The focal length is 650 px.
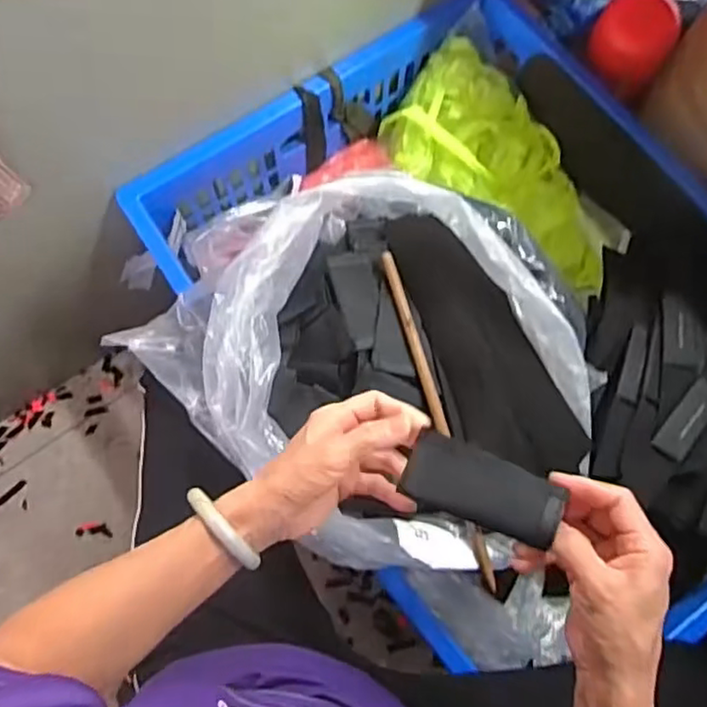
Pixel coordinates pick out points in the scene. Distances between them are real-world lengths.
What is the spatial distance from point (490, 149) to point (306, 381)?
498mm

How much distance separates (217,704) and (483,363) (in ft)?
1.449

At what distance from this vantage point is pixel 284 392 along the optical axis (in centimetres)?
65.2

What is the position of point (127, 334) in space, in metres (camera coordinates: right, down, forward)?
(-0.243, -0.020, 0.700)

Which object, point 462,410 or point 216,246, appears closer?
point 462,410

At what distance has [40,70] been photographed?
3.394ft

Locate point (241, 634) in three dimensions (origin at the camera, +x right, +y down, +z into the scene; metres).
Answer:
(-0.102, 0.257, 0.597)

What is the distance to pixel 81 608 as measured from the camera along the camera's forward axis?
16.25 inches

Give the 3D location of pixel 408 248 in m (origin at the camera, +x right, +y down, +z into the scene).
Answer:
(0.059, -0.113, 0.702)

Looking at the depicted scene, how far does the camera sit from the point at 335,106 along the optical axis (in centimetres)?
91.3

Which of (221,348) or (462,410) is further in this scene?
(462,410)

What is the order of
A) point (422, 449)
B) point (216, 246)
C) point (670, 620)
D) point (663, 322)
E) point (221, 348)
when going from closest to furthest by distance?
point (422, 449)
point (221, 348)
point (670, 620)
point (663, 322)
point (216, 246)

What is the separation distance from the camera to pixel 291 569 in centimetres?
64.3

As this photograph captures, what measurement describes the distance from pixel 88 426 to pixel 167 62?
66.1 cm

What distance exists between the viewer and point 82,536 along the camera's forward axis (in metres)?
1.100

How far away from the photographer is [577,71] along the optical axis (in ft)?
2.928

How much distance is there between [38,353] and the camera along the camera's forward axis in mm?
1193

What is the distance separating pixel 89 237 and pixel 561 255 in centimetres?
81.3

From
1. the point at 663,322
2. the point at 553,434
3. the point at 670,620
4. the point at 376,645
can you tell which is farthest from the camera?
the point at 376,645

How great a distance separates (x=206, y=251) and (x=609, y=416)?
1.928ft

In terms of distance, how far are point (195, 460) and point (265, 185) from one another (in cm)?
48.0

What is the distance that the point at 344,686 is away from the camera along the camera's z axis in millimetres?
481

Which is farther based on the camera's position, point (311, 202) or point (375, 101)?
point (375, 101)
